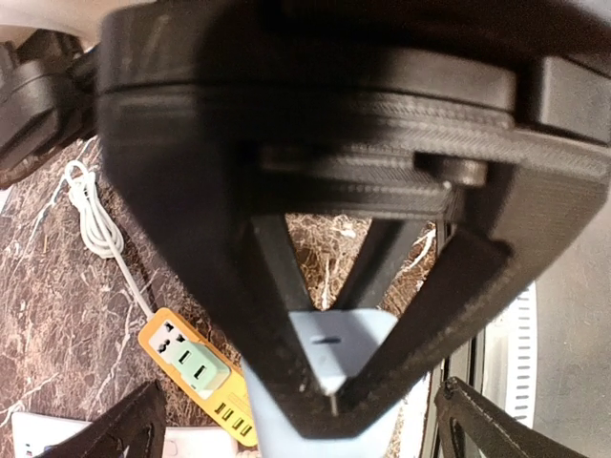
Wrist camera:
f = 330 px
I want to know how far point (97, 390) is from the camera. about 29.8 cm
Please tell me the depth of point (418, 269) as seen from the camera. about 33.3 cm
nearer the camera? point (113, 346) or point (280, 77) point (280, 77)
